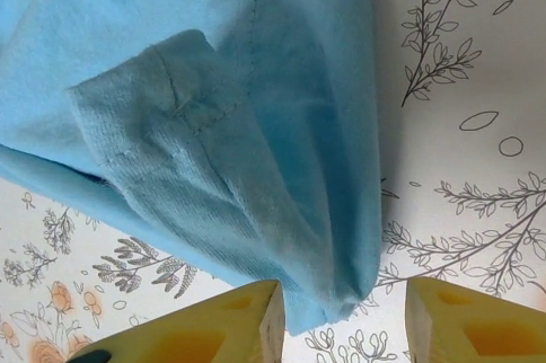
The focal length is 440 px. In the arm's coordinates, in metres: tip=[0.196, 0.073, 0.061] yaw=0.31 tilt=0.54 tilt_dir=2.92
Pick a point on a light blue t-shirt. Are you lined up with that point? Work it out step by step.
Light blue t-shirt: at (174, 51)
Where the gripper would land: (417, 217)
Offset right in the picture ≈ -0.041 m
Offset up in the picture ≈ 0.052 m
Picture right, in the arm's axes = (cos(yaw), sin(yaw)) = (cos(0.31), sin(0.31)) = (0.952, 0.305)
Picture up, in the arm's axes = (-sin(yaw), cos(yaw)) = (-0.305, 0.952)
Move = offset right × picture right + offset up × picture up = -0.041 × (0.952, 0.305) + 0.052 × (-0.305, 0.952) = (-0.055, 0.037) m
Goal = tip + move = (0.196, 0.073) + (-0.055, 0.037) = (0.141, 0.110) m
Distance to move = √((-0.055)² + 0.037²) = 0.066 m
Lined up (within 0.02 m)? 0.066 ≥ 0.02, so no
